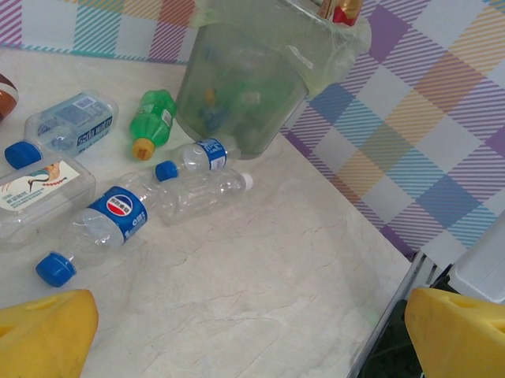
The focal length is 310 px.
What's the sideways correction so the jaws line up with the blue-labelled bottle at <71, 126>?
Left by 21.8 cm
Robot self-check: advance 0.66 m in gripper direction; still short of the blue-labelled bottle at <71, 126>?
No
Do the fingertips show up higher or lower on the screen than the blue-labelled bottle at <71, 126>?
Lower
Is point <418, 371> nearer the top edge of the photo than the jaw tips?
No
